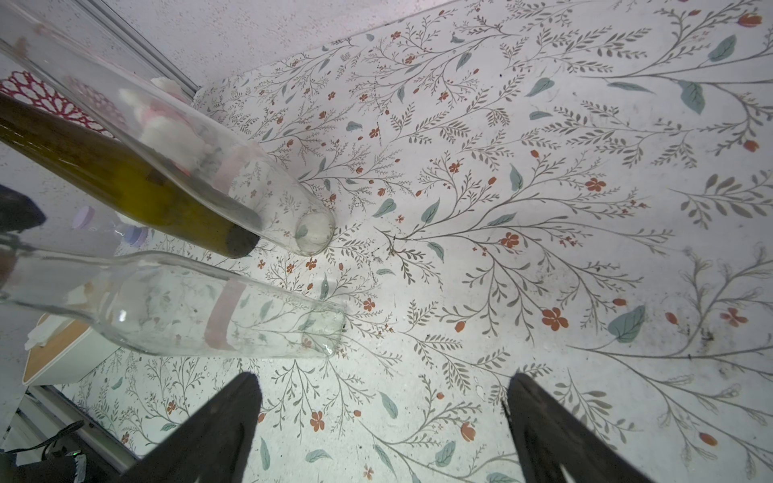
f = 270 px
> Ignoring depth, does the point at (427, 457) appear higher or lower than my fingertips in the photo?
lower
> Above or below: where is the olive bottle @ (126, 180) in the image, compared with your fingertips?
above
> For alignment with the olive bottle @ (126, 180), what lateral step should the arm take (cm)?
left: 27.9 centimeters
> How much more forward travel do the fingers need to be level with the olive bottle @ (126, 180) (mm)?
~220 millimeters
